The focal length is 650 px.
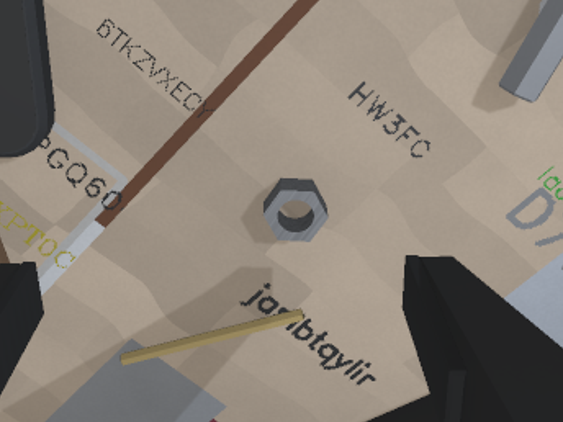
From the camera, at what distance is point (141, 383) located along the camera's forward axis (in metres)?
0.179

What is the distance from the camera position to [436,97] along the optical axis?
0.466 feet

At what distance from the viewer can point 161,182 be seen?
151 millimetres

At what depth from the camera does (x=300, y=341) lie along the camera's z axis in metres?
0.173

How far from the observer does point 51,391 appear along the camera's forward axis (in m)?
0.181

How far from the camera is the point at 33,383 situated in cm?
17.9

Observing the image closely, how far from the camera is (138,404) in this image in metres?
0.183

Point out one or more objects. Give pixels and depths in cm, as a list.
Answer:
- nut [295, 224]: 15.3 cm
